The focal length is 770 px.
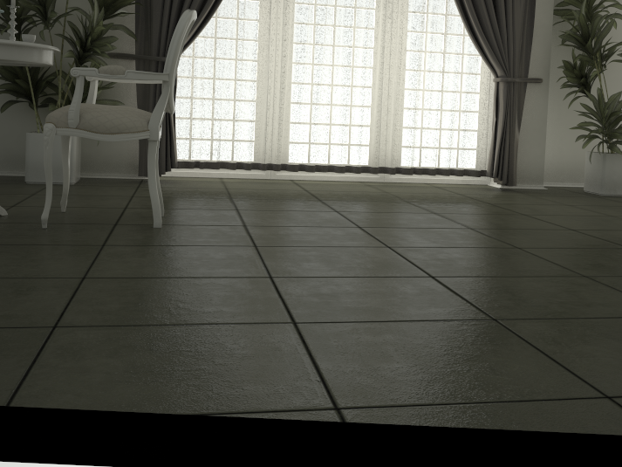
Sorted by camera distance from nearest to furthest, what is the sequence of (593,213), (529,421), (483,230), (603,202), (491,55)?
(529,421)
(483,230)
(593,213)
(603,202)
(491,55)

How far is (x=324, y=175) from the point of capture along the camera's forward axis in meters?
6.66

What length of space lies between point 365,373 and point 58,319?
0.87m

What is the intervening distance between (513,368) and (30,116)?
5.05 m

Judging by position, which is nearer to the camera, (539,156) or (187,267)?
(187,267)

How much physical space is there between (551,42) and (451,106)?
1.32 meters

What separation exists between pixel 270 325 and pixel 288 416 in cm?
63

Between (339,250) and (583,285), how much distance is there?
39.8 inches

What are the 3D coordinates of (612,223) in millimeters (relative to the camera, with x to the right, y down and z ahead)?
(1812, -58, 4538)

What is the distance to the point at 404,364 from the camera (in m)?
1.82

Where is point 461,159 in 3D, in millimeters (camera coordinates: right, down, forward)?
(1280, -625, 6450)

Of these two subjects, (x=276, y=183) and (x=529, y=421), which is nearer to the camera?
(x=529, y=421)

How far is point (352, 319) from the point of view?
2205 millimetres

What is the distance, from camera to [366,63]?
20.4 ft

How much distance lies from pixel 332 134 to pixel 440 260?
3.35 m

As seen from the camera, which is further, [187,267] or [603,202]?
[603,202]

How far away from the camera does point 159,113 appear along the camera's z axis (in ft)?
12.0

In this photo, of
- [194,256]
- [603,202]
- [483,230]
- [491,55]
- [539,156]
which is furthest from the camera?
[539,156]

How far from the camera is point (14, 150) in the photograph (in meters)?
5.99

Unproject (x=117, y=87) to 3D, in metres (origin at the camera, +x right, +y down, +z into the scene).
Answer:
(-1.51, -1.14, 6.03)

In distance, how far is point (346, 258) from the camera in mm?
3104

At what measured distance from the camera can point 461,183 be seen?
6.85m

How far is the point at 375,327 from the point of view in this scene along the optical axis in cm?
212
